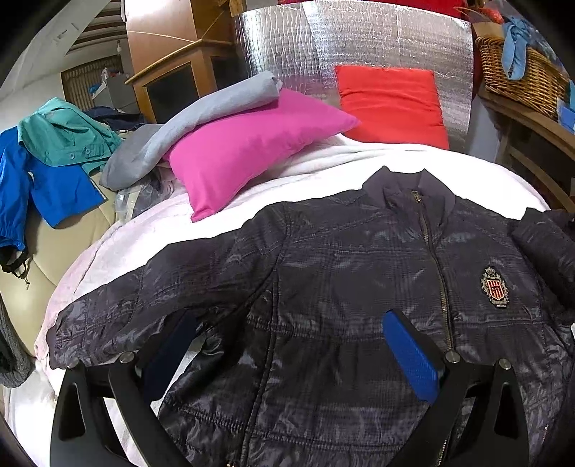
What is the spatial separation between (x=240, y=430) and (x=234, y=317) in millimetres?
110

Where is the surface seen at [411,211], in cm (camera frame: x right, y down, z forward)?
(18.0, -3.5, 28.5)

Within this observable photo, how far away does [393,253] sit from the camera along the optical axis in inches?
9.41

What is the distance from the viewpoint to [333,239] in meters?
0.271

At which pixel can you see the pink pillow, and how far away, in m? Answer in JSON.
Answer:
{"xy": [252, 143], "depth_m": 0.386}

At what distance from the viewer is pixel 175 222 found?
413 millimetres

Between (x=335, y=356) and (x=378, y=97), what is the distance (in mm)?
818

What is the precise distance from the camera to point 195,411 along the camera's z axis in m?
0.133

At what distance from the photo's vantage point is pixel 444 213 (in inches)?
10.82

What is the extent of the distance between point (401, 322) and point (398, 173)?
353 mm

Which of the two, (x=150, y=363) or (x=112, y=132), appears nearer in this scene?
(x=150, y=363)

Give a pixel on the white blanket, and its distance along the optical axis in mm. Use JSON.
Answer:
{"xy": [324, 165], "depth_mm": 480}

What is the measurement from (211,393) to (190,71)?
981 mm

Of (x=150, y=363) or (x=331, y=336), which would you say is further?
(x=331, y=336)

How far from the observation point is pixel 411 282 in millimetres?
205

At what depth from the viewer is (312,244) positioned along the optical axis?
0.882 feet

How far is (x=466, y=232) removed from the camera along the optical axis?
24.0 centimetres

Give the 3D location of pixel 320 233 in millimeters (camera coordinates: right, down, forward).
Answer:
(42, 0, 282)

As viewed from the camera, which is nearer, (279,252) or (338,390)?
(338,390)
